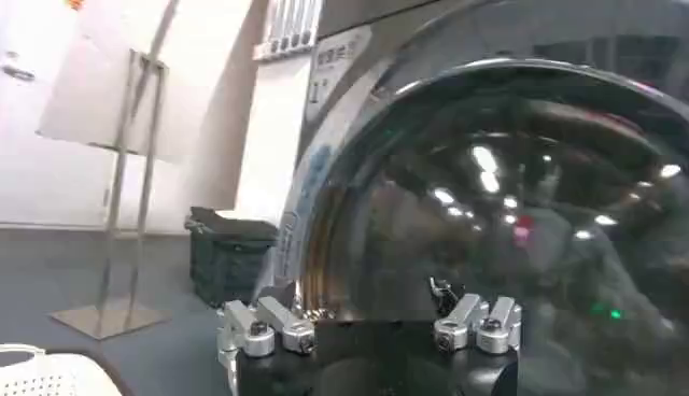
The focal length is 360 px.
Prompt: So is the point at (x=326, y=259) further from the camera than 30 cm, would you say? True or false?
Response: True

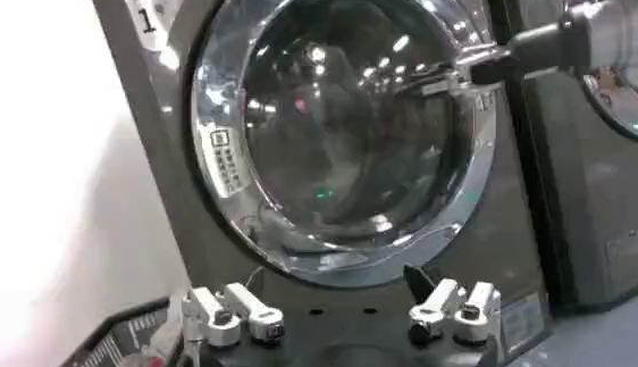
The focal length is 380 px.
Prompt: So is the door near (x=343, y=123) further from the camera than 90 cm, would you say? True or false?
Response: False

